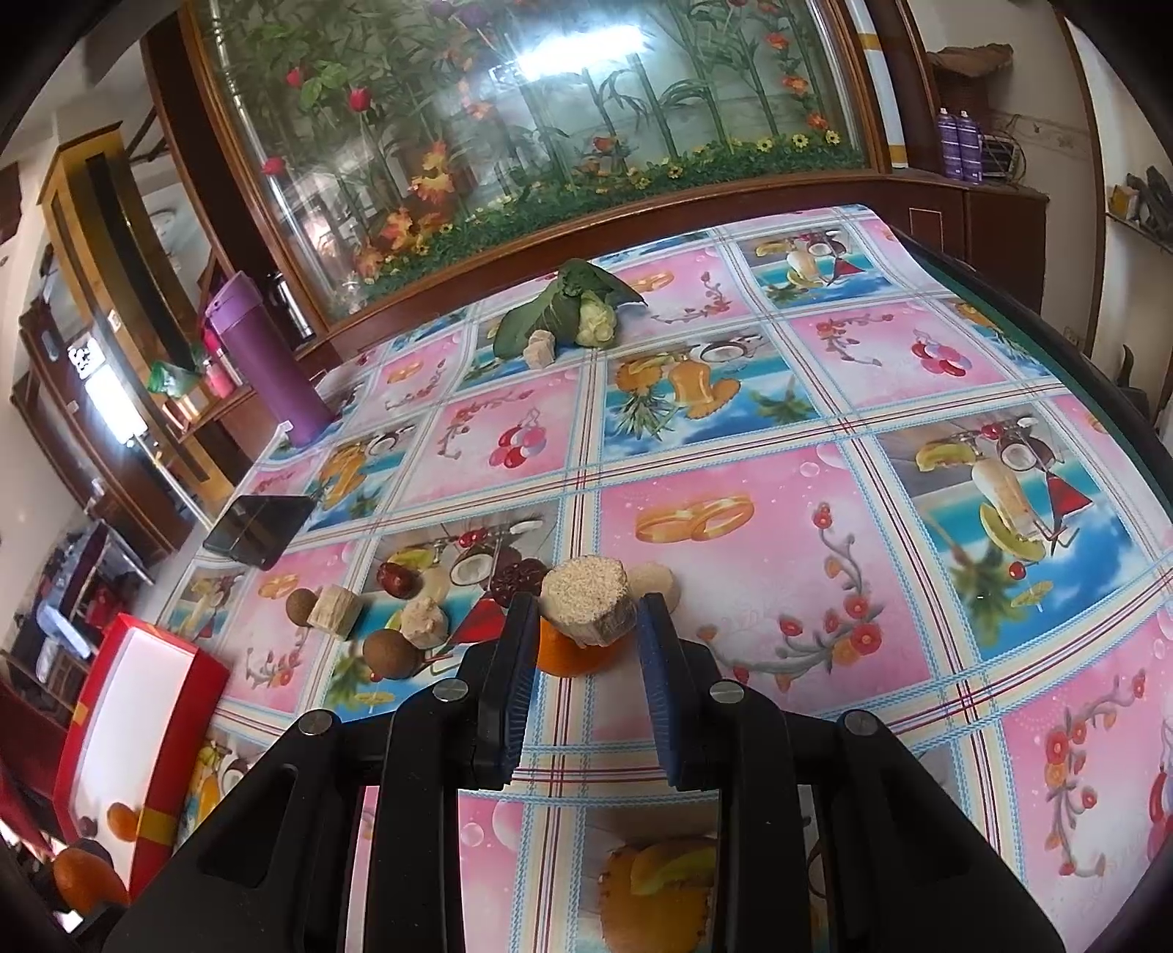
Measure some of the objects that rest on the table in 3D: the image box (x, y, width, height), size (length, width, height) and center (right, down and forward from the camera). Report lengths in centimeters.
brown round fruit: [362, 629, 62, 51]; [2.6, 1.7, 2.0]; [-8.8, 8.3, 18.1] cm

